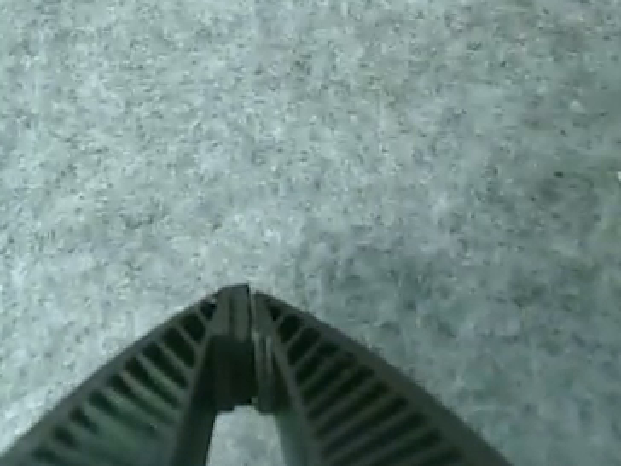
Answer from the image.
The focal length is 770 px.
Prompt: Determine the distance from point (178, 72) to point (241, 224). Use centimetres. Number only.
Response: 4.3

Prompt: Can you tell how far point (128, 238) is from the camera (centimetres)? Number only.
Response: 17.5

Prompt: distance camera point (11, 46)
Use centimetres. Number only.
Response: 19.1

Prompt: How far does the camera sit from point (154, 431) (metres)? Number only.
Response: 0.096

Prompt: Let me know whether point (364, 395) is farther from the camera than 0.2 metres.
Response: no

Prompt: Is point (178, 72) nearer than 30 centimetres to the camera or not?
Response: yes

